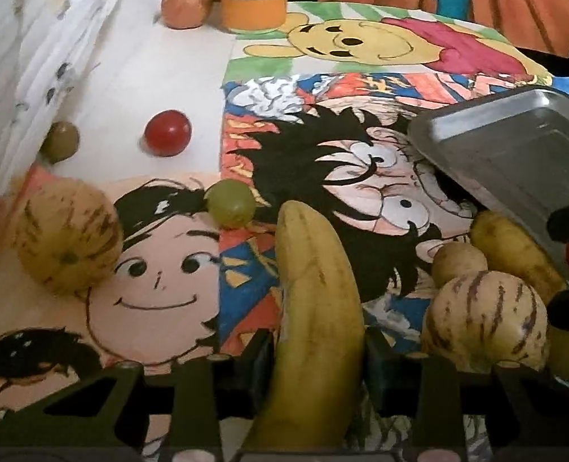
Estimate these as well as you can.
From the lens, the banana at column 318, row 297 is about 14.4 centimetres away.
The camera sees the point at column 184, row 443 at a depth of 6.4 centimetres.
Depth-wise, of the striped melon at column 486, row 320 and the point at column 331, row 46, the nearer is the striped melon at column 486, row 320.
